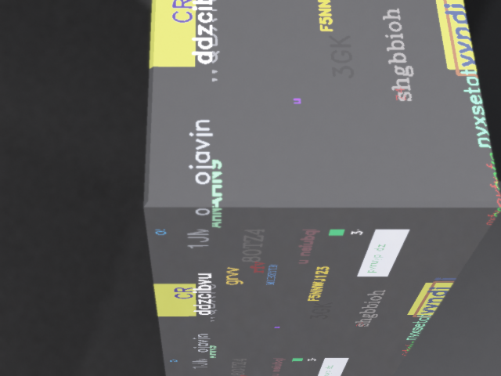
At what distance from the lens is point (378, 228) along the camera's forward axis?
15.2 centimetres

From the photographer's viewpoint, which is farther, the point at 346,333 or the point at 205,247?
the point at 346,333

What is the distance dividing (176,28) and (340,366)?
0.106m

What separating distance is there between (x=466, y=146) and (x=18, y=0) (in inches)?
16.40

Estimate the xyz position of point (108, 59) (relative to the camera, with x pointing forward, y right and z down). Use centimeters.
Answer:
(49.4, -8.3, -7.5)

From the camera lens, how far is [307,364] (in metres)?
0.220

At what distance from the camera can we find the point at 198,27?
161mm

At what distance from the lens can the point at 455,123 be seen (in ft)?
0.501

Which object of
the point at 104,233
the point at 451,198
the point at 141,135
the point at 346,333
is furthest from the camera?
the point at 141,135

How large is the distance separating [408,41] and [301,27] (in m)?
0.020

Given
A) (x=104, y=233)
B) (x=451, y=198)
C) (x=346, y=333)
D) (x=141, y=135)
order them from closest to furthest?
(x=451, y=198) < (x=346, y=333) < (x=104, y=233) < (x=141, y=135)

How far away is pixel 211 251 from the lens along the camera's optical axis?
0.520 feet

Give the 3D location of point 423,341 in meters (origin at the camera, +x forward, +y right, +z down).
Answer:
(0.419, 0.085, 0.075)

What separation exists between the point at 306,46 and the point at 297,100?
0.041 feet

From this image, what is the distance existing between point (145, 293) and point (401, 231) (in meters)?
0.286

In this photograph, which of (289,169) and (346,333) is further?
(346,333)

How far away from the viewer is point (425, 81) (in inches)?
6.19

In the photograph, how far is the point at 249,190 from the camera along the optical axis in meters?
0.144

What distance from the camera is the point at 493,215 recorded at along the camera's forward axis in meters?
0.148

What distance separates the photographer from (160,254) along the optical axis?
15.9 centimetres

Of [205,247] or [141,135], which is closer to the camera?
[205,247]

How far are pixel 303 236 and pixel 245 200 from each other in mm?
16

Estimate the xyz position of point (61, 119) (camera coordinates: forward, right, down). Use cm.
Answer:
(47.2, -10.5, -3.8)
